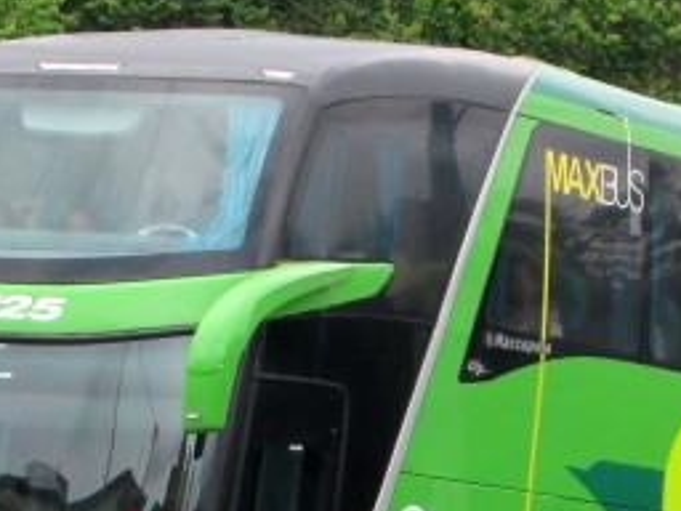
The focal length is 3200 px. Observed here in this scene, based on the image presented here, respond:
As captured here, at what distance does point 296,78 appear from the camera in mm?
15854

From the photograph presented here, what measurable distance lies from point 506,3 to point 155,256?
1342 inches

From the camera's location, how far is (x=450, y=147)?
16.3 meters

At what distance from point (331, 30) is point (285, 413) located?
32.4 m

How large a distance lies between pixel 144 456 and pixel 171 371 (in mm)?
422

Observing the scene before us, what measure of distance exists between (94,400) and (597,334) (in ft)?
10.3

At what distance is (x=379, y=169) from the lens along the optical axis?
15996mm

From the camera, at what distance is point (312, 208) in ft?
51.2

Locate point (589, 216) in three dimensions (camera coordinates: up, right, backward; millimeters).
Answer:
(208, 1336, -17183)

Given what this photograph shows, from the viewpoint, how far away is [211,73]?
16090 mm

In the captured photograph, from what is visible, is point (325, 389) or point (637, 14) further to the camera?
point (637, 14)

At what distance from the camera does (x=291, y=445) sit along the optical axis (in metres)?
15.5

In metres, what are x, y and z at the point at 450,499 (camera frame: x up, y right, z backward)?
(-1.24, 0.56, -16.25)

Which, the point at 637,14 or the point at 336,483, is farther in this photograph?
the point at 637,14

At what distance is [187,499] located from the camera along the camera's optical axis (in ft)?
49.6

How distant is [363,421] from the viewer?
51.7ft

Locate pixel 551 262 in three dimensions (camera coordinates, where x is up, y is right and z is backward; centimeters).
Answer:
(-3, 111, -1682)

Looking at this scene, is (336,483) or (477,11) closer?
(336,483)

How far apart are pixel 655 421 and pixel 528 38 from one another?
31790mm

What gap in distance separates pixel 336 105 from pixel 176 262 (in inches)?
46.2

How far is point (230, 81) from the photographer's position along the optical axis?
52.3 feet
